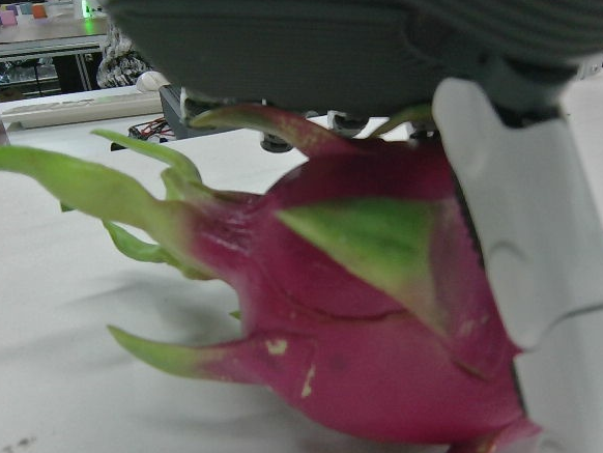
I want to know how far the fruit at (353, 324) is from the camera. (in mm) Around 120 mm
How far off is the spot at (435, 258) from whoever took this picture? (in mm) Around 106 mm
Checking: how far is the spot at (457, 96) from my camera right now? (in mm) Around 74 mm
Report the depth value at the spot at (392, 88). (in mm) Around 90 mm
